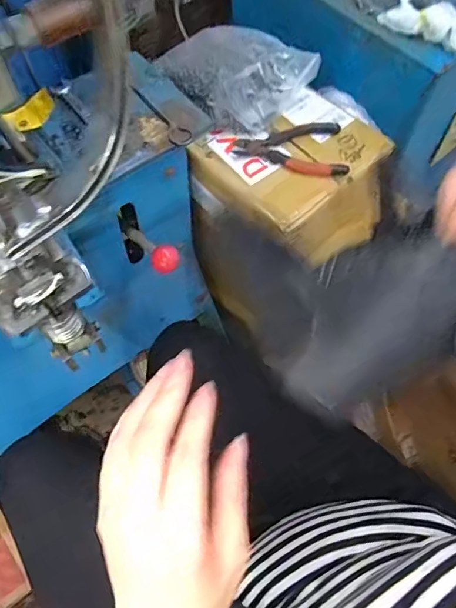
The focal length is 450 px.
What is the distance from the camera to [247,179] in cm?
59.7

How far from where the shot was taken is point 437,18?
23.41 inches

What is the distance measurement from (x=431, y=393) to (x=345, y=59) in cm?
51.3

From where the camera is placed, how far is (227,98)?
1.881 ft

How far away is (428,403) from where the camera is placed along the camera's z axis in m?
0.582

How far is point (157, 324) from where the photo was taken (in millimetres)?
782

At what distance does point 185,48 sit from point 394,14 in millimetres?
298

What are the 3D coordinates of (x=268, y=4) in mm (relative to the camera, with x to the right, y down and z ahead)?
(69, -503, 755)

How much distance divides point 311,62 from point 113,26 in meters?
0.444

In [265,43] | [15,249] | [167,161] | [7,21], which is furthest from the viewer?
[265,43]

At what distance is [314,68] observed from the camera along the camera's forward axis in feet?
2.037

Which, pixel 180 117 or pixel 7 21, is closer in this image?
pixel 7 21

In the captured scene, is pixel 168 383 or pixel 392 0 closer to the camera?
pixel 168 383

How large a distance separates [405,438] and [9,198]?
2.097 feet

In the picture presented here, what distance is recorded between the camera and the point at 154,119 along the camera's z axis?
0.558 metres

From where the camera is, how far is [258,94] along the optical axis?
2.000ft

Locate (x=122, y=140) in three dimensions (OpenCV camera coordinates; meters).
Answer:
(-0.071, -0.110, 0.303)

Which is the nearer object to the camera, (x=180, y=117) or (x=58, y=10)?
(x=58, y=10)

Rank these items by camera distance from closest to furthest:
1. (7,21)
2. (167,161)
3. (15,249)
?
(7,21) < (15,249) < (167,161)

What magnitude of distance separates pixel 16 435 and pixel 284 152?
0.589 meters

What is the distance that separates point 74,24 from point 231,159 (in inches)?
15.06

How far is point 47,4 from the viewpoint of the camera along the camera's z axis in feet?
0.747

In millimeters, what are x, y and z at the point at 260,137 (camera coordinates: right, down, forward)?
(45, -228, 615)
